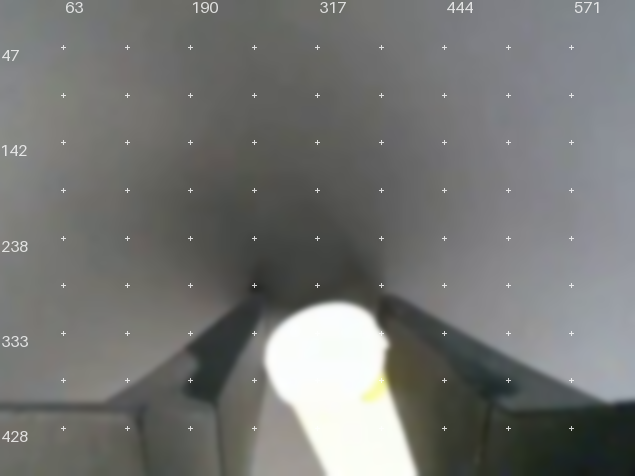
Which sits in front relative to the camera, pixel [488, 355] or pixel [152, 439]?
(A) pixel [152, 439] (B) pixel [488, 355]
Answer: (A) pixel [152, 439]
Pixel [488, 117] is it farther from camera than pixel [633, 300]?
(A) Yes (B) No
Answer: (B) No
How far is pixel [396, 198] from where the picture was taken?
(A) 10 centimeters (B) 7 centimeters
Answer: (A) 10 centimeters
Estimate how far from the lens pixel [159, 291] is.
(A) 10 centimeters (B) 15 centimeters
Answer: (A) 10 centimeters
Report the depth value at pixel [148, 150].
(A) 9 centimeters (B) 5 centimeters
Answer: (A) 9 centimeters
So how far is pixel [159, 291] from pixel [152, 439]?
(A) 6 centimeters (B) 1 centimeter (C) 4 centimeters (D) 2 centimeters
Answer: (A) 6 centimeters
